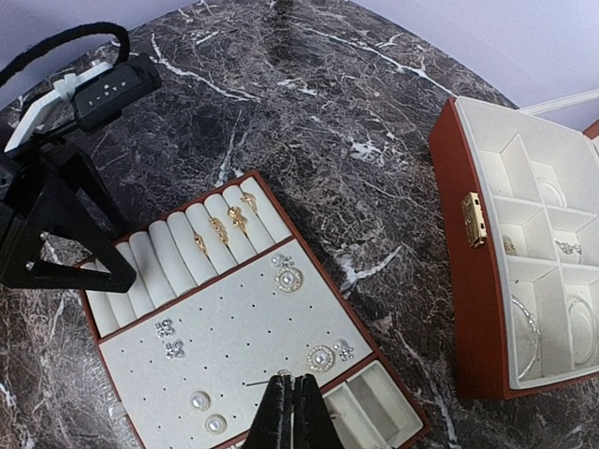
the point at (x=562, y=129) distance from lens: 9 in
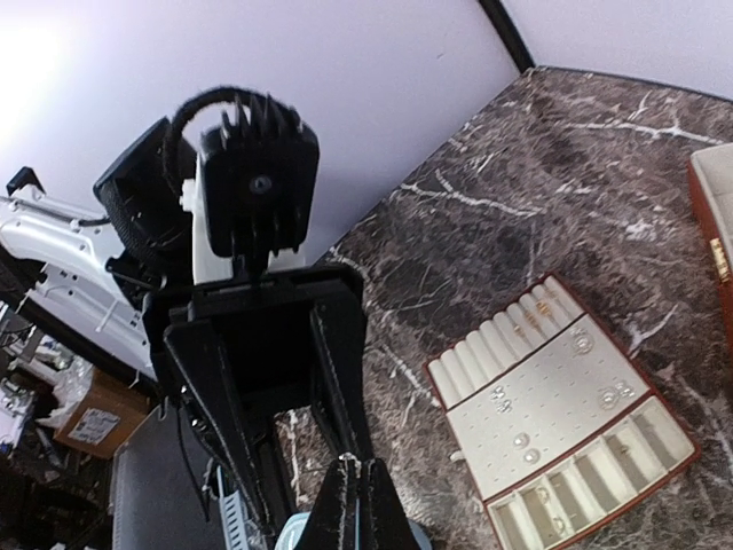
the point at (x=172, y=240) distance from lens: 8 in
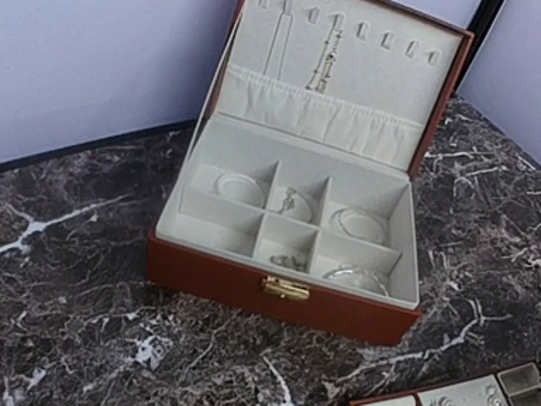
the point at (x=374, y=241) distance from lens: 20 in
